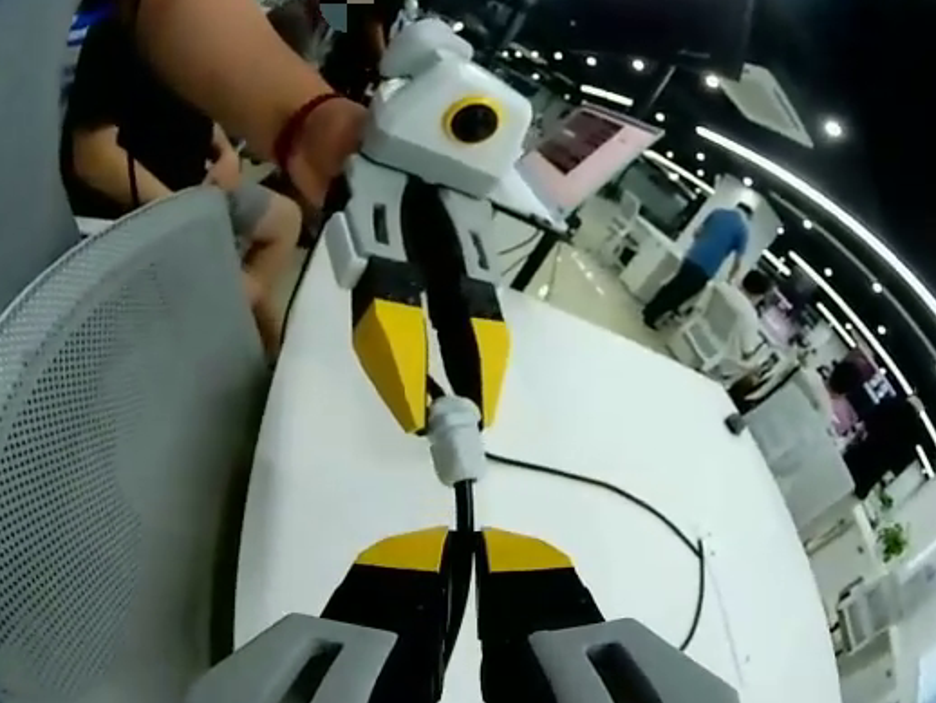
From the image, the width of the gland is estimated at 0.7 inches.
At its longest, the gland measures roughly 1.3 inches.
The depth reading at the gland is 5.3 inches.
